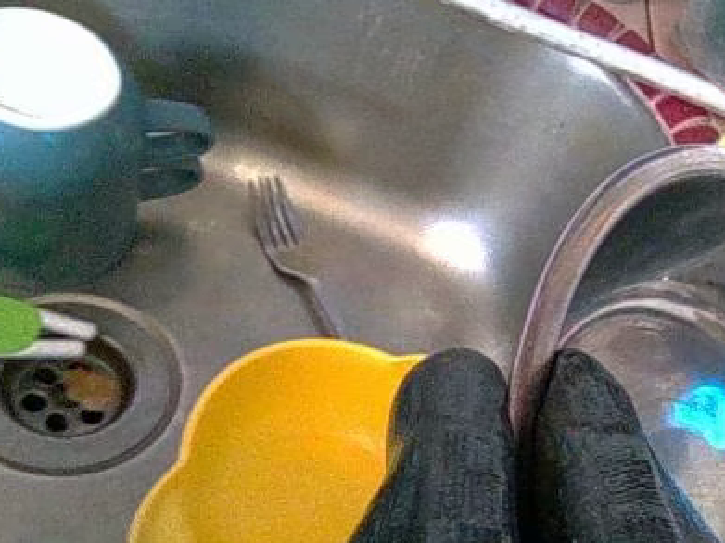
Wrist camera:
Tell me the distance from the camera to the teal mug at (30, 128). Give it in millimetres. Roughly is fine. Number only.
268
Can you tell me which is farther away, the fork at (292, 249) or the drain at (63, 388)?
fork
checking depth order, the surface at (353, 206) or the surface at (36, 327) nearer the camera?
surface at (36, 327)
